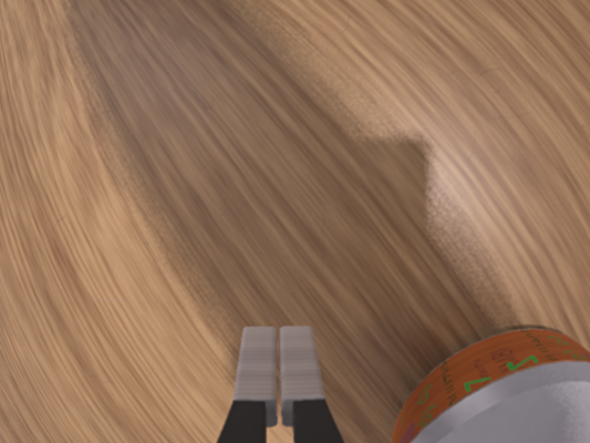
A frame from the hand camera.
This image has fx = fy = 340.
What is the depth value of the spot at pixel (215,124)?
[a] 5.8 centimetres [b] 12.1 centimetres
[b] 12.1 centimetres

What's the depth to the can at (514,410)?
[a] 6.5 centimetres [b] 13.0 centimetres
[a] 6.5 centimetres

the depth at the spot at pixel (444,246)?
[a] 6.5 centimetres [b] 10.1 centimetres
[b] 10.1 centimetres

